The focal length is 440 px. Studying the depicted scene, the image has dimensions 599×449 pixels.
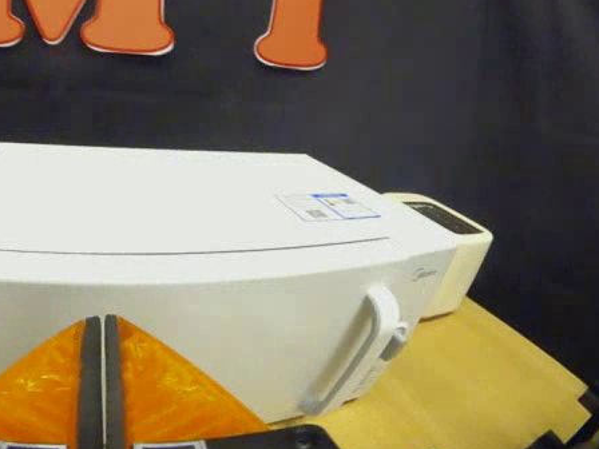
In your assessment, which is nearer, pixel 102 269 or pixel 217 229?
pixel 102 269

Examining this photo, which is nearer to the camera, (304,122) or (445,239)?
(445,239)

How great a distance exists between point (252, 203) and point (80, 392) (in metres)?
0.285

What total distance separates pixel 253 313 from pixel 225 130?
0.543 m

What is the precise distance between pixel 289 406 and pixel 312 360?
0.277ft

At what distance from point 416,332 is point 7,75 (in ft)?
2.647

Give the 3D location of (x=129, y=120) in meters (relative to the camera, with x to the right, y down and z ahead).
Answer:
(-0.277, -0.194, 0.643)

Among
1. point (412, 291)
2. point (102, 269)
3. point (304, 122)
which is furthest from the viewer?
point (304, 122)

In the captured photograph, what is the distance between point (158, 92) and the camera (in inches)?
25.48

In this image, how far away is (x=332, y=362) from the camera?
1.209 ft

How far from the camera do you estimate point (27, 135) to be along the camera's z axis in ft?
1.859

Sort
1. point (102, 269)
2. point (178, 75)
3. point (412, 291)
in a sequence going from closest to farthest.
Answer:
1. point (102, 269)
2. point (412, 291)
3. point (178, 75)

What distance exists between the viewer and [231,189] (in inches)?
15.67

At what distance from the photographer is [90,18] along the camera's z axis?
1.733 ft

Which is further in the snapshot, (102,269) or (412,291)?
(412,291)

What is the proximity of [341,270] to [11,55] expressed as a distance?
1.946 feet

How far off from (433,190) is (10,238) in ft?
3.474

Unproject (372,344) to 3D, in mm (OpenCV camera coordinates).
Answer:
(65, 104, 324)

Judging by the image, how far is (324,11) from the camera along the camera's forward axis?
2.425 ft

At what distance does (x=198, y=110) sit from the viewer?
2.295 feet

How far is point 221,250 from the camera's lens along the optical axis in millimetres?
277

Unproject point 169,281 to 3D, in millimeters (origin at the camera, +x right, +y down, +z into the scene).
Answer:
(-70, 37, 230)

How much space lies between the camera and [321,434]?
92 mm
